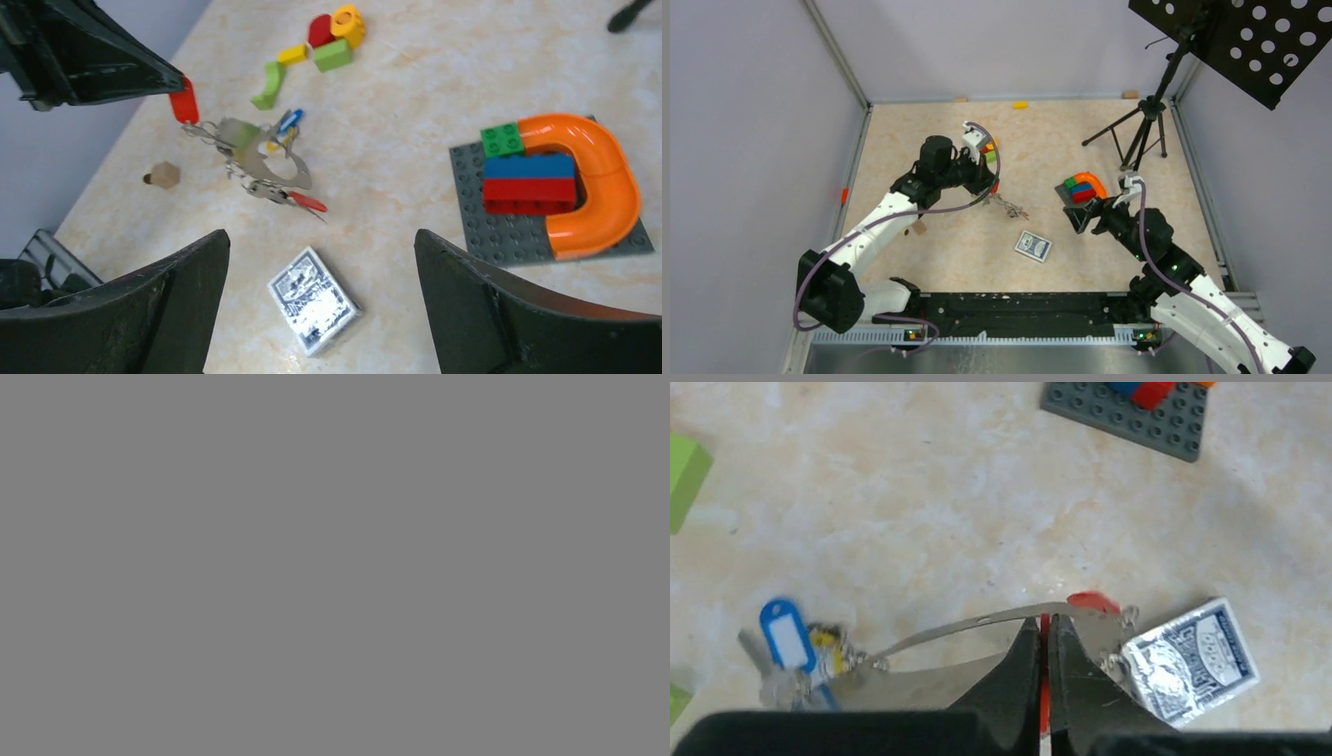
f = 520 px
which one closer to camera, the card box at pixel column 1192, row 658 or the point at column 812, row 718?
the point at column 812, row 718
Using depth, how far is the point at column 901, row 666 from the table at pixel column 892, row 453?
138 mm
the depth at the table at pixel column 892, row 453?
348 mm
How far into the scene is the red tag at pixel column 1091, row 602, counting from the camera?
351 mm
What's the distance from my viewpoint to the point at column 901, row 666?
322 mm
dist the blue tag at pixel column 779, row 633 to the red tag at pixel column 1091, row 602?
193 mm
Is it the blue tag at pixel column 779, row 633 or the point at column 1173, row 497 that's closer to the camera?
the blue tag at pixel column 779, row 633
